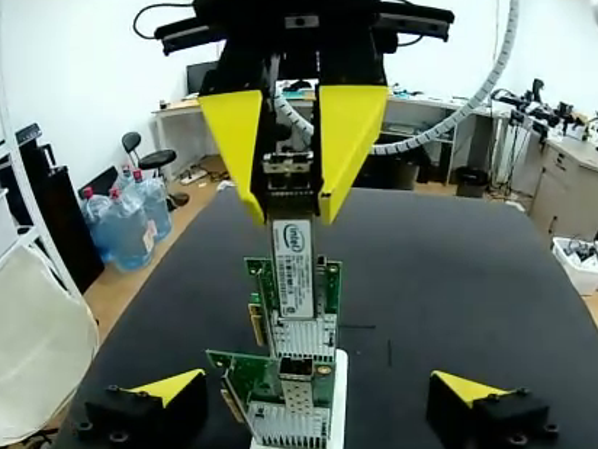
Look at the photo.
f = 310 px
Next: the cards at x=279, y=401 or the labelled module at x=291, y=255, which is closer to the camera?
labelled module
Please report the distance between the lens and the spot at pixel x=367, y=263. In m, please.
0.427
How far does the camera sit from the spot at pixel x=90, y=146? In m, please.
1.850
